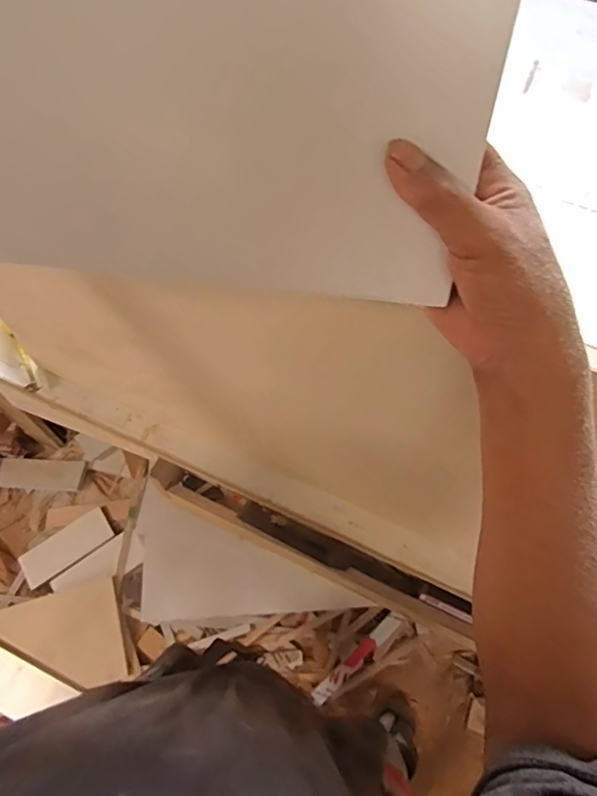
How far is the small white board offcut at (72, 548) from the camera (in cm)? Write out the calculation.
Endpoints: (23, 576), (108, 520)
Physical span ≈ 25.5 cm
Span in pixels = sqrt((108 - 23)^2 + (576 - 520)^2) = 102 px
Focal length ≈ 540 px
Depth = focal length * physical span / span in pixels = 540 * 25.5 / 102 = 135.0 cm
